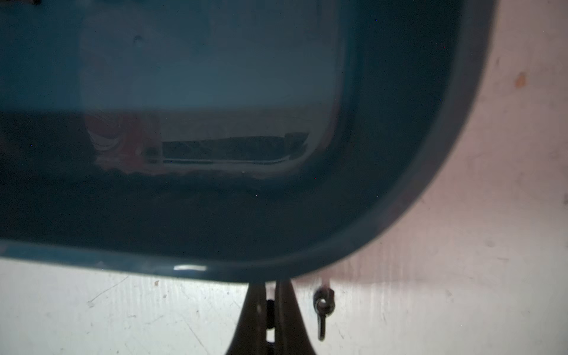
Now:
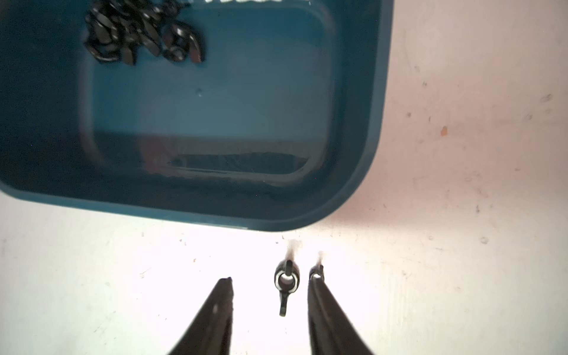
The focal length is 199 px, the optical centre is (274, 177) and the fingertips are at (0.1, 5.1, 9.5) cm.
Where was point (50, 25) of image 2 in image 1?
out of view
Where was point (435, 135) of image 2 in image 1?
[506, 87]
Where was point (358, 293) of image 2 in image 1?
[382, 323]
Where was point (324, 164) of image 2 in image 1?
[333, 140]
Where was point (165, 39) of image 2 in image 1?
out of view
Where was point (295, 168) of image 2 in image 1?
[289, 150]
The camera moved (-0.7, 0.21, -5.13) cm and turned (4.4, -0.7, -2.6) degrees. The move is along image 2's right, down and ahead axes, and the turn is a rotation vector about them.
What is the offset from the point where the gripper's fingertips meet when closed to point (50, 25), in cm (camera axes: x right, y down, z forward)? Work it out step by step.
Same point in image 1: out of view, so can't triangulate
Depth ~ 15.5 cm
Right of the camera ~ -17.5 cm
Down from the camera ~ -11.1 cm
From the fingertips = (right, down, depth) - fingertips = (-17.5, -11.1, 15.5) - (0.1, 5.1, 9.5) = (-17.6, -16.2, 6.0) cm
Between the fingers? no
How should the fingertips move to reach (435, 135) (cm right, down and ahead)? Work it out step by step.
Same point in image 1: (506, 87)
Lens distortion: small
Without the rotation = (506, 87) rotated by (-4.4, 0.7, 2.6) degrees = (508, 114)
Disparity in x = 508 - 435 = 73 px
Pixels from centre = 508 - 274 = 234 px
Depth = (focal length * move right - pixels from centre * move ahead) / disparity = (199 * (-0.7) - 234 * (-5.13)) / 73 = (-139.3 - (-1200.42)) / 73 = 1061.12 / 73 = 14.5 cm
Right of the camera ~ 11.8 cm
Down from the camera ~ -2.9 cm
From the fingertips = (right, down, depth) - fingertips = (11.8, -2.9, 14.5) - (0.1, 5.1, 9.5) = (11.7, -8.0, 5.0) cm
Between the fingers? no
